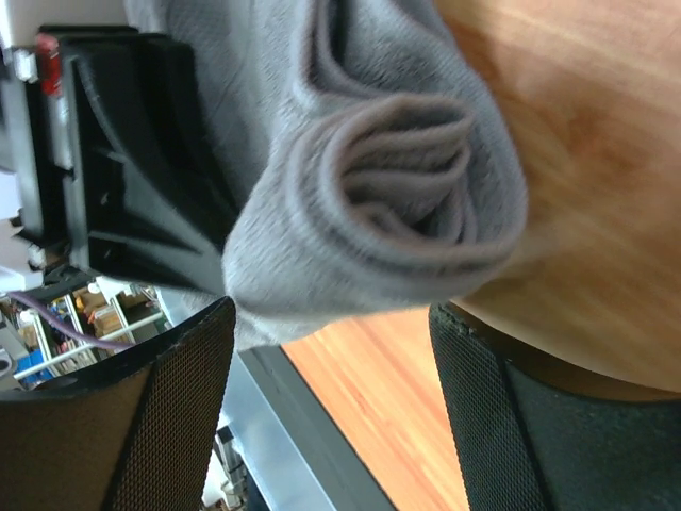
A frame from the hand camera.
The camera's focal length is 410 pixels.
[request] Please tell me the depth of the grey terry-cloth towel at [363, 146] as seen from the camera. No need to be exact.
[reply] Roughly 100 millimeters from the viewpoint.
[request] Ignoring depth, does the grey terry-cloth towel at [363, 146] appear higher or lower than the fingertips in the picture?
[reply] In the picture, the grey terry-cloth towel at [363, 146] appears higher than the fingertips.
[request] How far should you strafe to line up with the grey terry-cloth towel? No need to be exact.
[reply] That's 8 millimeters right.
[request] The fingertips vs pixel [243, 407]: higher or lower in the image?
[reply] In the image, the fingertips appear higher than pixel [243, 407].
